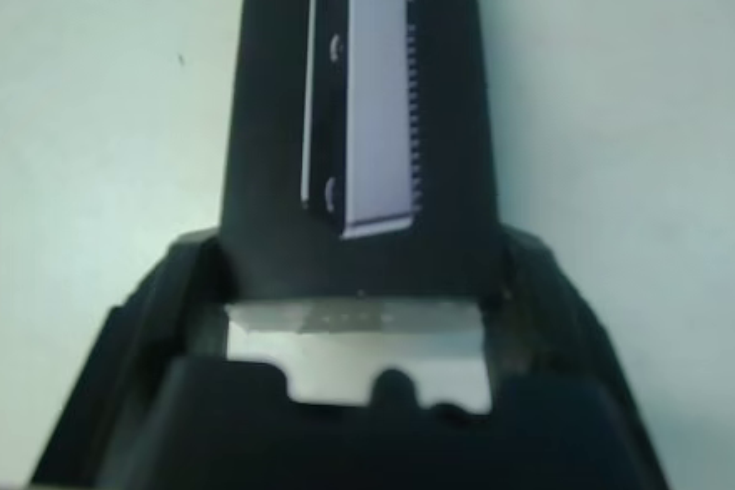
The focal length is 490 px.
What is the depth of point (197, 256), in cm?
9.3
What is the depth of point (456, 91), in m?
0.11
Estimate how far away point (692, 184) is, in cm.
15.0
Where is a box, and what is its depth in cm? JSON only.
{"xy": [361, 193], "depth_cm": 10.6}
